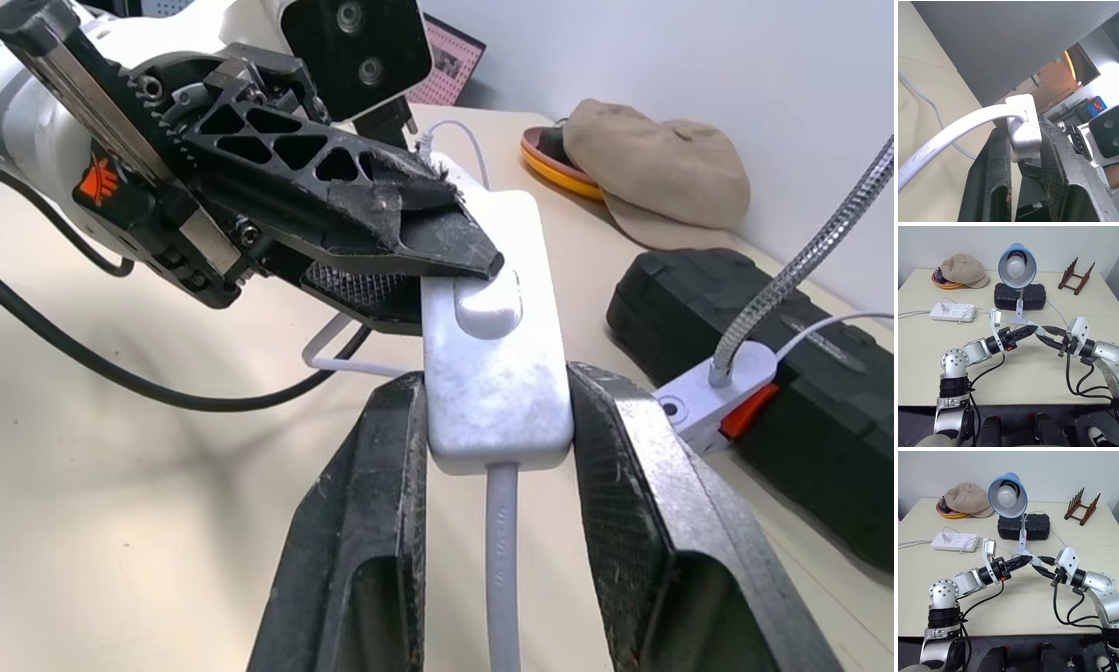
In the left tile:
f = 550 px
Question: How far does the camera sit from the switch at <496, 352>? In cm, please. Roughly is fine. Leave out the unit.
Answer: 10

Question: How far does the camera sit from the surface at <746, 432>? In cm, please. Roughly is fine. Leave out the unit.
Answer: 33

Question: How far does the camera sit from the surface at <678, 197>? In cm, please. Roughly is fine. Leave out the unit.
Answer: 60

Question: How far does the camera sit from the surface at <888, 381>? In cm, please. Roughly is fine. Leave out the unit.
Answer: 33

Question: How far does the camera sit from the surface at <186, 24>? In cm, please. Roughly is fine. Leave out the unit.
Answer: 16

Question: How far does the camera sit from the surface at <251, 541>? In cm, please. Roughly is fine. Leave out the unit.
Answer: 22

